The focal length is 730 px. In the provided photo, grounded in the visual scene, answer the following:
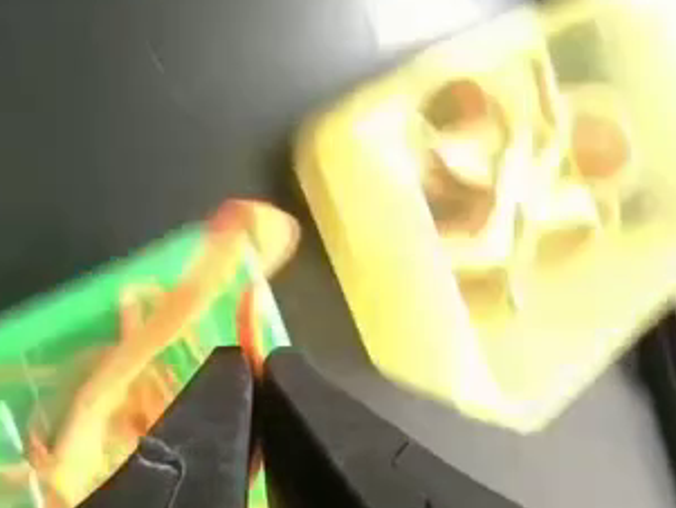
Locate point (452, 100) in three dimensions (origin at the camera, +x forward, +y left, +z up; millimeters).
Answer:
(312, -45, 63)

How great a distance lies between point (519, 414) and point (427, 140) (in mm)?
108

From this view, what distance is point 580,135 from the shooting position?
363 mm

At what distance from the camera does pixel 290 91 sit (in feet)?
0.96

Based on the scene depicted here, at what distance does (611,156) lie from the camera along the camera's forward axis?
0.37 metres

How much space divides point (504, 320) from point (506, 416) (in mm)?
61

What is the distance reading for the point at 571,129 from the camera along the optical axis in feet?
1.18

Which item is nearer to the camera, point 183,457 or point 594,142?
point 183,457

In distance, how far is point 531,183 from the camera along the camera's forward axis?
1.076 ft

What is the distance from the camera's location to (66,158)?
23.1 centimetres

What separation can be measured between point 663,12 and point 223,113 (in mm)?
203

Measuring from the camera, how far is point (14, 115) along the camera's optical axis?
22.1cm

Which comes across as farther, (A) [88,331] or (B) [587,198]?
(B) [587,198]

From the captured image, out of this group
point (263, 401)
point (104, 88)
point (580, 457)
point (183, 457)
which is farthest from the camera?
point (580, 457)

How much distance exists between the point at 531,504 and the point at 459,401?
130 millimetres

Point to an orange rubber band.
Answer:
(248, 266)

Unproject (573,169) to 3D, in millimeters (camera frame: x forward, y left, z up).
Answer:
(354, -103, 38)

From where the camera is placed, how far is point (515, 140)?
12.76 inches
